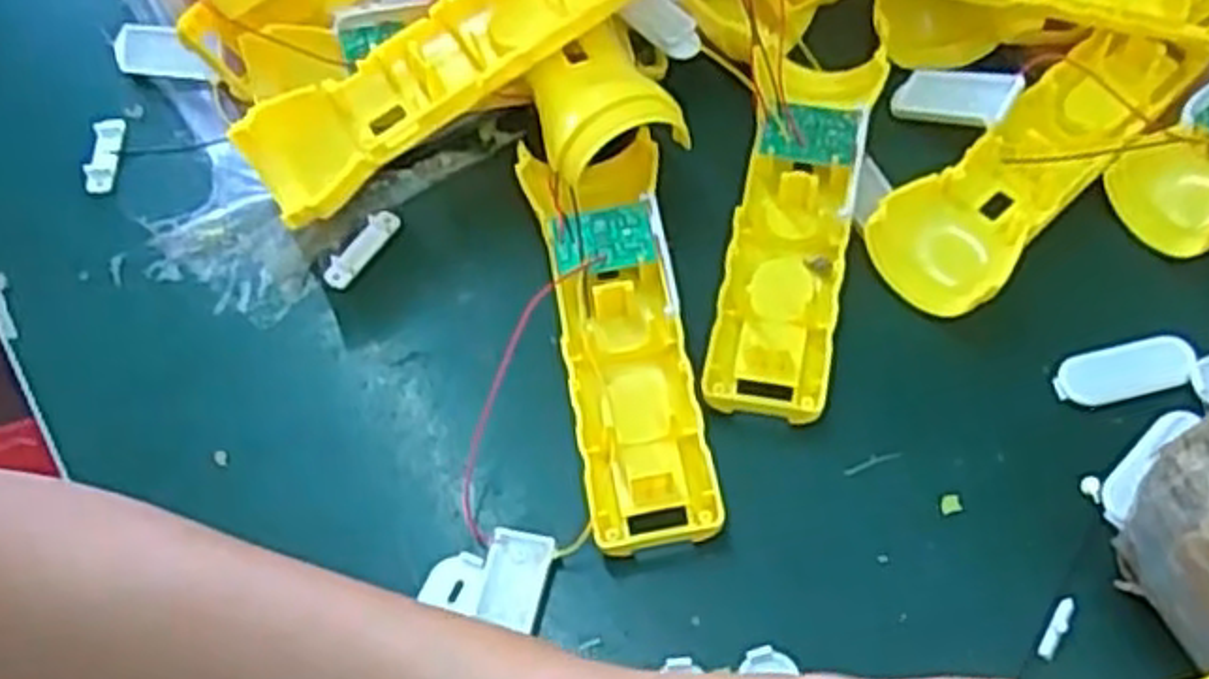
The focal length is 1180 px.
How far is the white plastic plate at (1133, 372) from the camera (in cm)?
41.2
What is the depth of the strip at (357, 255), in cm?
45.4
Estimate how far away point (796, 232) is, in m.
0.423
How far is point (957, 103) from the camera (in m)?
0.457
